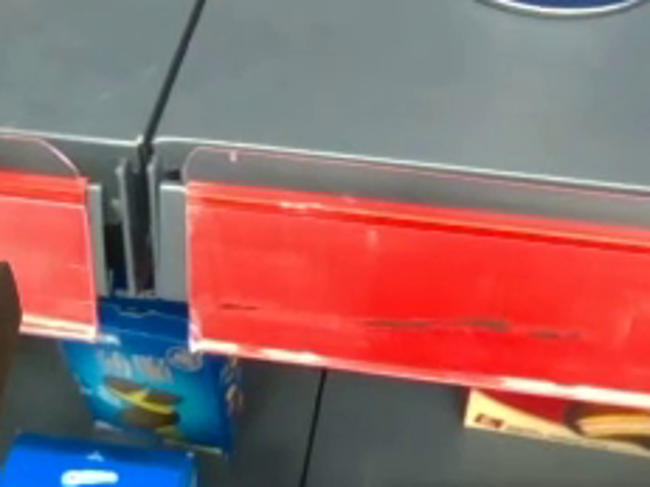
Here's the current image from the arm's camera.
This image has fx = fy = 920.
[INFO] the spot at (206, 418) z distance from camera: 58 centimeters
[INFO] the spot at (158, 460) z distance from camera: 48 centimeters
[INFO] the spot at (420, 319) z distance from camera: 20 centimeters
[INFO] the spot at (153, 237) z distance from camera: 20 centimeters
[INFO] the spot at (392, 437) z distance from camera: 61 centimeters
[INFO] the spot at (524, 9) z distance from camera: 22 centimeters
